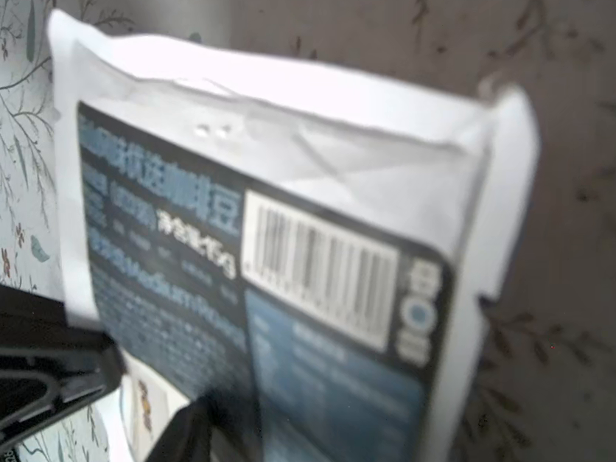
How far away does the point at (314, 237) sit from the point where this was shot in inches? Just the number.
2.6
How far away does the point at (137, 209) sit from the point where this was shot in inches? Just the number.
3.4
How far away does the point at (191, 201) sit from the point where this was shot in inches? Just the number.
3.0
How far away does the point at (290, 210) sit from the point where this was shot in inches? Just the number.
2.6
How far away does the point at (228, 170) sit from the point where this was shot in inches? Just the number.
2.8
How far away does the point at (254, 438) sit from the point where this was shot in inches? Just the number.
3.3
